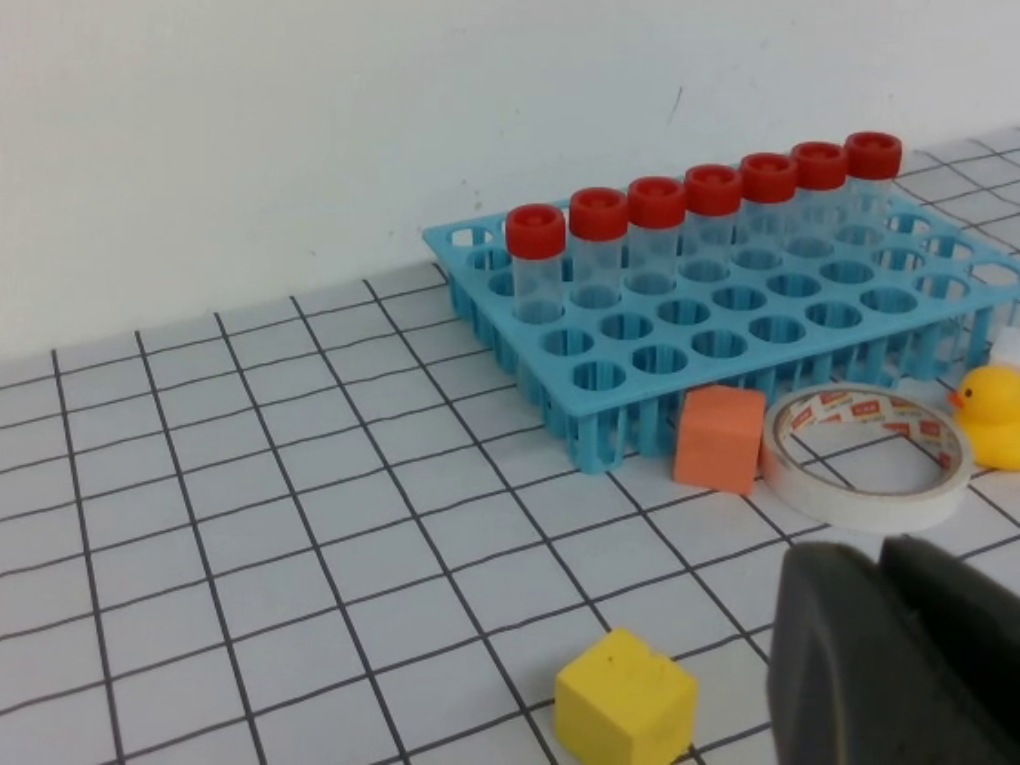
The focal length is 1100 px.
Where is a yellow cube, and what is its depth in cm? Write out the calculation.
Location: (630, 696)
Edge pixels: (555, 695), (697, 695)
Span in the image = 697 - 555 = 142 px
Real span ≈ 4.7 cm
Distance from the camera = focal length * real span / span in the image = 1100 * 4.7 / 142 = 36.4 cm
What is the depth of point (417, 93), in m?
0.64
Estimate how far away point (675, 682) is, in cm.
36.7
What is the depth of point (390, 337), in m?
0.62
